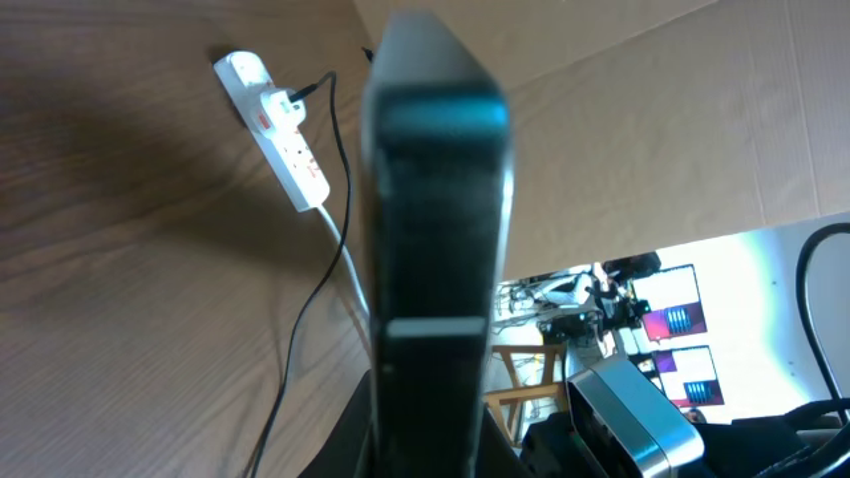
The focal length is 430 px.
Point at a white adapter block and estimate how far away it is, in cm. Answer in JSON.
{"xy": [272, 117], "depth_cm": 49.7}
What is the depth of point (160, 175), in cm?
41.8
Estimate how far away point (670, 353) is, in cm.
284.5
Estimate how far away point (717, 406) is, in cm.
288.2
